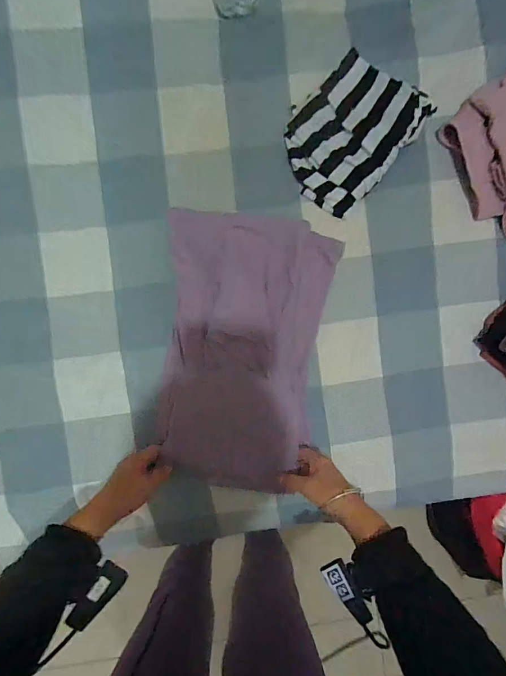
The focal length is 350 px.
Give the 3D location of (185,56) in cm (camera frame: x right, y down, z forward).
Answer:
(-10.6, -41.8, 62.0)

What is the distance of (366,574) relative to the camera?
0.382 metres

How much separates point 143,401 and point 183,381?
7.3 centimetres

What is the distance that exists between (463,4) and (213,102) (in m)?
0.440

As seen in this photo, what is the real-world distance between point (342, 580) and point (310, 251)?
0.446 m

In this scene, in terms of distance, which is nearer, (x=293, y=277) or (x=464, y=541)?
(x=293, y=277)

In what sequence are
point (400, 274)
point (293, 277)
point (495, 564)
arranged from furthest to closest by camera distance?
point (495, 564)
point (400, 274)
point (293, 277)

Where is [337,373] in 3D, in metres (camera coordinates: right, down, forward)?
(0.137, 0.065, 0.579)

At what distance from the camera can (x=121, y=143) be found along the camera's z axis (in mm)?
590

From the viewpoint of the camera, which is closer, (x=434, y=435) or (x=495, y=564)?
(x=434, y=435)

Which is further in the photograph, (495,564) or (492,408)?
(495,564)

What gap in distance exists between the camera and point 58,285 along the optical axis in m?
0.557

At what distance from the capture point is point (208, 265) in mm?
543

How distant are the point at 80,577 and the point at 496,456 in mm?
638

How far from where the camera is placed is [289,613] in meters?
0.511

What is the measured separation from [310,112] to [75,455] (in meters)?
0.638

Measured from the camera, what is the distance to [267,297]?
0.547 meters

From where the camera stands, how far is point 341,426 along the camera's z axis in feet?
1.871

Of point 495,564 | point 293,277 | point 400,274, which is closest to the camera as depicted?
point 293,277

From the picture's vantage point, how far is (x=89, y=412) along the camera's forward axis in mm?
531

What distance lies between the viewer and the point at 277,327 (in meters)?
0.547

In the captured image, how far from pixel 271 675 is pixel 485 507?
596 millimetres

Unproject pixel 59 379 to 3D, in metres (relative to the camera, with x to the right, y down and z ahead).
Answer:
(-0.299, 0.070, 0.538)
